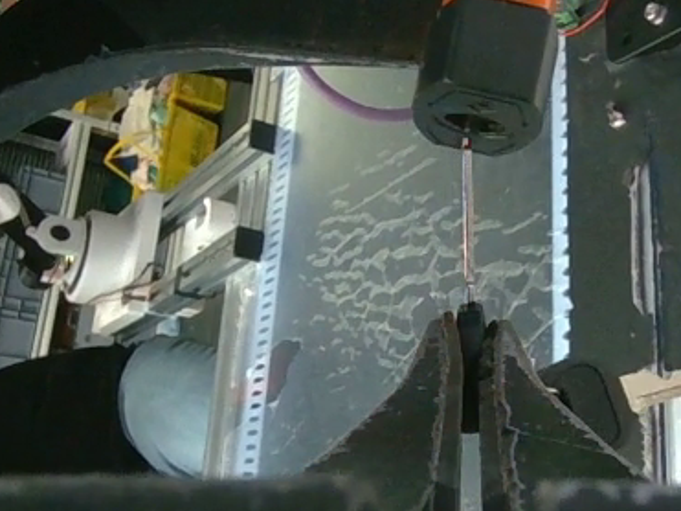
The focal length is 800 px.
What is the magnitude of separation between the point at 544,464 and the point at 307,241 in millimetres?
591

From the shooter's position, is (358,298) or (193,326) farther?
(193,326)

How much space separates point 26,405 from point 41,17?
0.914 metres

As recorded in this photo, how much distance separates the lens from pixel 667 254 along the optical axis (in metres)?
0.336

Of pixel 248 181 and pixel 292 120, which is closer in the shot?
pixel 292 120

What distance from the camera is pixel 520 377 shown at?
4.28 inches

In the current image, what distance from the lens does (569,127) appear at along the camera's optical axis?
0.408 metres

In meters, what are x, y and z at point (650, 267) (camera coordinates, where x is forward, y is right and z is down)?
(0.342, 0.140, 0.006)

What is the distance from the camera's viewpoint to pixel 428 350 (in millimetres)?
123

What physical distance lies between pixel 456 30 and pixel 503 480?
3.01 inches

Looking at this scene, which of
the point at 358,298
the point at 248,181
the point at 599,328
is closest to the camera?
the point at 599,328

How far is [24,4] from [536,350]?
0.295m

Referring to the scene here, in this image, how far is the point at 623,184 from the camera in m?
0.367

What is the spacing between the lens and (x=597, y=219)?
14.89 inches

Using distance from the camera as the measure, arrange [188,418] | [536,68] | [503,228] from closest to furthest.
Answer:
[536,68]
[503,228]
[188,418]

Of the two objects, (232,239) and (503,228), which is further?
(232,239)

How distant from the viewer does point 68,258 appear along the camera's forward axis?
3.099ft

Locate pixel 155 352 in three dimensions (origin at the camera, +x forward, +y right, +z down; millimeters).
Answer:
(1021, -218, 117)

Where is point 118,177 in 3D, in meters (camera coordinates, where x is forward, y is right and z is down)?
(3.652, -0.936, -0.339)

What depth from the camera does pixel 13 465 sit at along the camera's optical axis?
953 mm

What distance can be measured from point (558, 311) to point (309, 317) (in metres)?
0.279

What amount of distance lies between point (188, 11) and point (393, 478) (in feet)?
0.400

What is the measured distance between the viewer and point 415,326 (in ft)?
1.638
